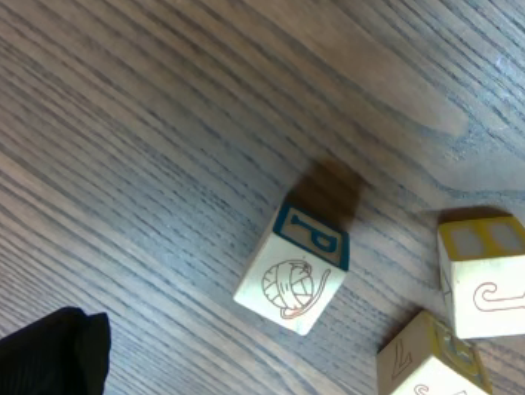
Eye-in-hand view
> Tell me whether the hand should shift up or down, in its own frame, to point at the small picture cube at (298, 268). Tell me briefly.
The gripper should go down.
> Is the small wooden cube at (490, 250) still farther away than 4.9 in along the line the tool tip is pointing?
no
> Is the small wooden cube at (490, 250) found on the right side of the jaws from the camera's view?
yes
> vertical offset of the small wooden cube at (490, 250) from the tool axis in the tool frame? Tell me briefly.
You'd move 0.023 m down.
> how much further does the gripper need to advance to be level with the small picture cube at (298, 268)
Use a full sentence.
For the fingertips to be even with the small picture cube at (298, 268), the arm must advance 0.059 m.
